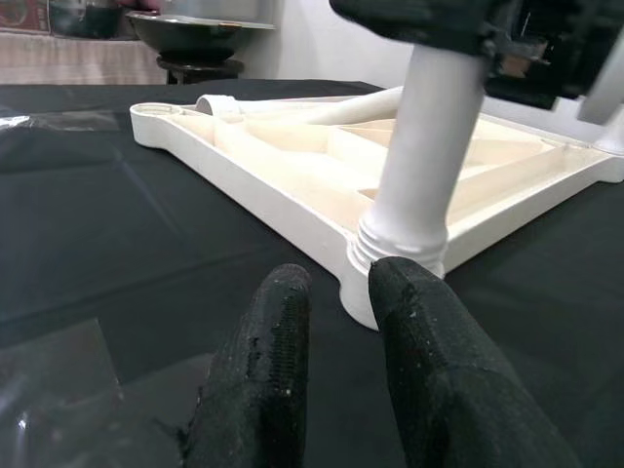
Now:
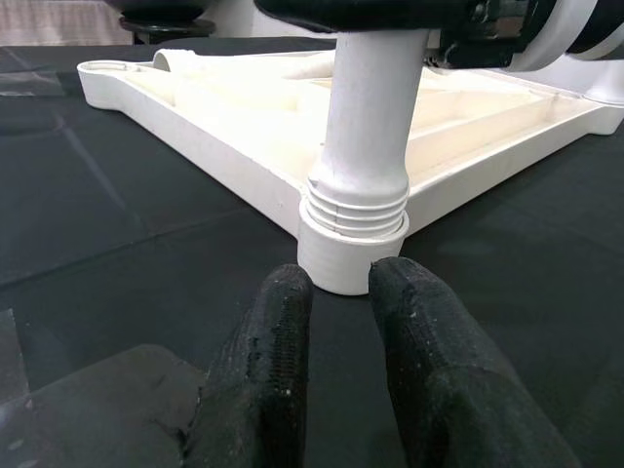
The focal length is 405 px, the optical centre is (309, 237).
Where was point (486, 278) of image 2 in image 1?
[503, 319]
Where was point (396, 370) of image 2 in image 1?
on the gripper
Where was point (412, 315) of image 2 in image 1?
on the gripper
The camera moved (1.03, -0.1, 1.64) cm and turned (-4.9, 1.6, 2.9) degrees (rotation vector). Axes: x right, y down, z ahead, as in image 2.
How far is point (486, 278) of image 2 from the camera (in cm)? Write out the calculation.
Same point in image 1: (503, 319)
Lens distortion: small
Without the rotation = (503, 319) rotated by (4.9, -1.6, -2.9) degrees = (490, 273)
Disparity in y = 273 - 278 = -5 px, too small to triangulate
Depth ~ 24.7 cm
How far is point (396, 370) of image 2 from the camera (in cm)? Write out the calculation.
Same point in image 1: it moves with the camera, so can't triangulate
Depth ~ 7.3 cm
